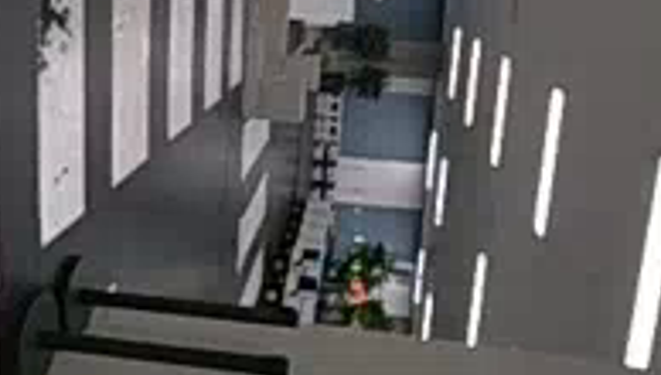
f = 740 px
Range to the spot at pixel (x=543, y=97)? Estimated at 690.7 centimetres.
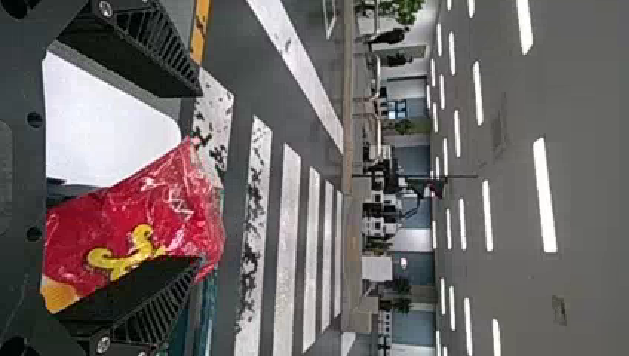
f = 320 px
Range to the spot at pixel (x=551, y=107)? Estimated at 342.5 centimetres.
